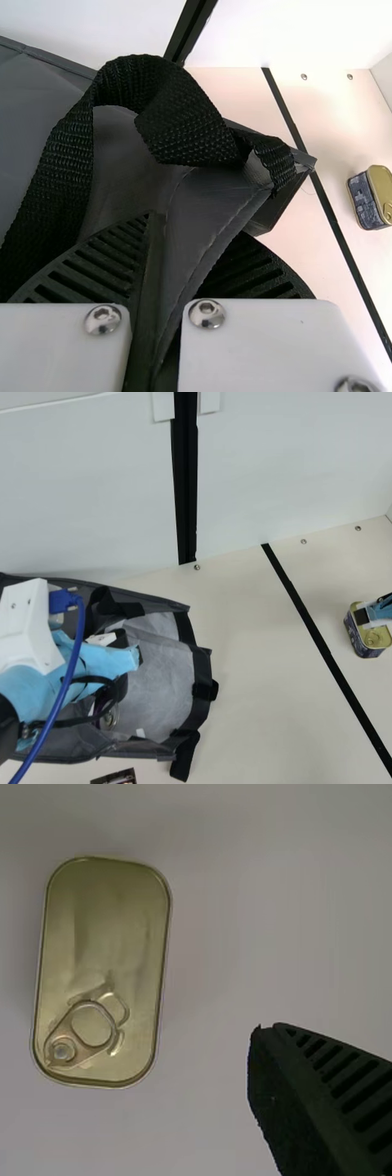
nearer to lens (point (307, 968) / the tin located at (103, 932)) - the tin located at (103, 932)
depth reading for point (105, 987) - 21.7 cm
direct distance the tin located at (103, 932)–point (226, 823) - 10.8 cm
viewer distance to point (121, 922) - 21.8 cm
